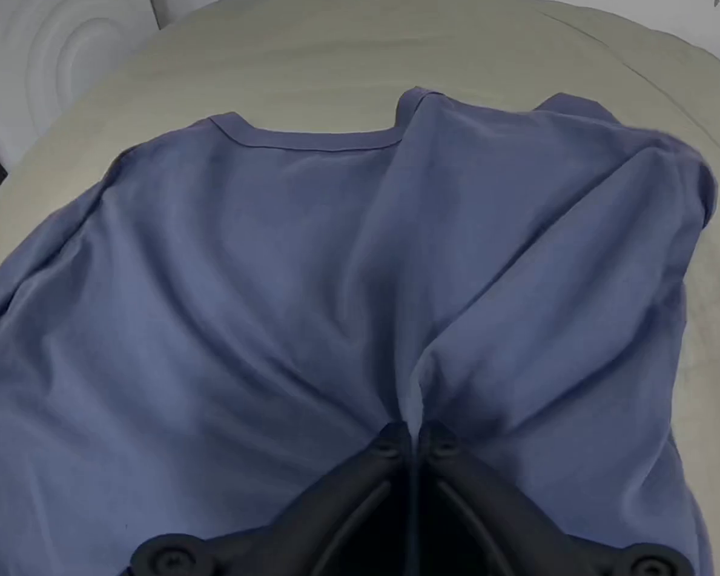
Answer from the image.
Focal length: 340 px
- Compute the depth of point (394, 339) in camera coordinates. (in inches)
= 4.9
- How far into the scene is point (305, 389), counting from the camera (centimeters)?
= 12.1
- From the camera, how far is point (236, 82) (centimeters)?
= 27.2
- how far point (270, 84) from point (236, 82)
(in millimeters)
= 45
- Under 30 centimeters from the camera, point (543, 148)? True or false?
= True.
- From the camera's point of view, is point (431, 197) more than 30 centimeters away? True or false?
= False.
